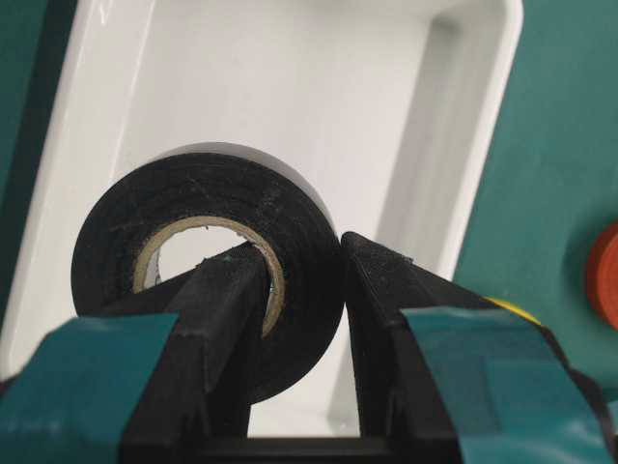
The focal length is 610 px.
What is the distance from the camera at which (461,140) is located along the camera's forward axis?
1.097ft

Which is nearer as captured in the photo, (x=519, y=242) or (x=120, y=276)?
(x=120, y=276)

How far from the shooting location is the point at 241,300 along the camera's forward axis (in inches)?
4.81

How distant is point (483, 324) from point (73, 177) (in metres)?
0.299

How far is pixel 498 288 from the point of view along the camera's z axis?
0.366 meters

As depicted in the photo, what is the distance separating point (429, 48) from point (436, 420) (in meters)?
0.320

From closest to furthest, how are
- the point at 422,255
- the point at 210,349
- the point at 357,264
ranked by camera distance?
the point at 210,349 → the point at 357,264 → the point at 422,255

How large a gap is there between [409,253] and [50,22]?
25.5cm

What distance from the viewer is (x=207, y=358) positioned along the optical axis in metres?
0.094

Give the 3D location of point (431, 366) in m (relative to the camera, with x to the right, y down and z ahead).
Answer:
(0.019, 0.020, 0.089)

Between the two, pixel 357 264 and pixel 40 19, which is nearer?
pixel 357 264

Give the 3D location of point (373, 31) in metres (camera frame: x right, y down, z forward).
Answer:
(0.042, -0.116, 0.362)

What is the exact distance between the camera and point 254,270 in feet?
0.438

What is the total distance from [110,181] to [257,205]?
0.253m

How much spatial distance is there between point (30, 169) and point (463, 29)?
0.880ft

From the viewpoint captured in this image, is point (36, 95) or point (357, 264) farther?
point (36, 95)

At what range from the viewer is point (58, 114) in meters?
0.336

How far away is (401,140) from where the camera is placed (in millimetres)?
364

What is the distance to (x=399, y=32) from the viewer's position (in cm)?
36.2

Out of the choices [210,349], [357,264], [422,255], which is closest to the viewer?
[210,349]

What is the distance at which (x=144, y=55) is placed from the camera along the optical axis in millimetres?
367

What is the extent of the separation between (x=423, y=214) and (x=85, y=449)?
11.83 inches

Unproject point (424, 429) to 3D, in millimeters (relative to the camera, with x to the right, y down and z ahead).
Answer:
(15, 24, 73)
